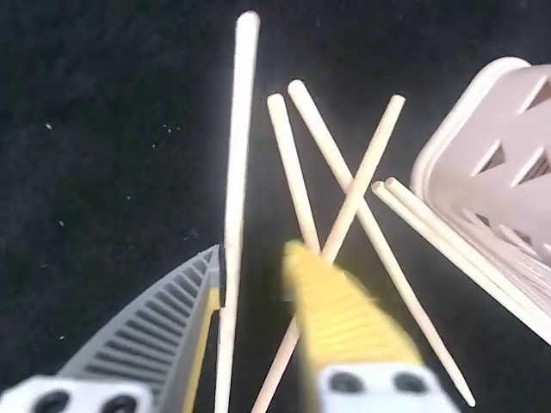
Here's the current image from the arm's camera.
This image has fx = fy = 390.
Question: Estimate the camera's range to the spot at pixel <245, 218>. Answer in inches. Answer in JSON.
Answer: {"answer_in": 6}

Question: Which one's nearer, the spot at pixel <81, 315> or the spot at pixel <386, 175>? Answer in JSON.
Answer: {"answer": "spot at pixel <81, 315>"}

Question: does the spot at pixel <167, 95> sit further than 2.1 inches away from the lens
Answer in JSON.
Answer: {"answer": true}

